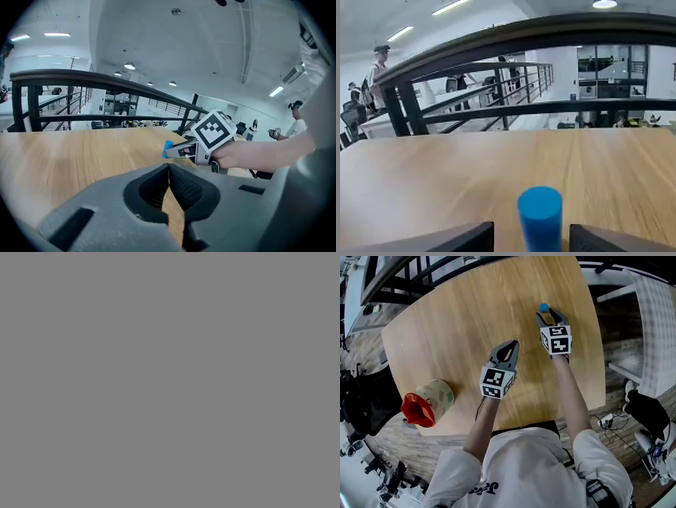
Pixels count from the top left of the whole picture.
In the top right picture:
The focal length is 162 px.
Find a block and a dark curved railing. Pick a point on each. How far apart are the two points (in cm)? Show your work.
Block: at (541, 225), depth ≈ 9.5 cm
Dark curved railing: at (643, 27), depth ≈ 29.9 cm
Offset in the image plane ≈ 44.1 cm
Depth offset = 29.9 - 9.5 = 20.4 cm
Distance = √(offset in the image plane² + depth offset²) = √(44.1² + 20.4²) = 48.6 cm
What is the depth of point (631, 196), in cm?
16.5
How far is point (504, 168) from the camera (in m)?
0.253
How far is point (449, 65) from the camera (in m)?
0.459
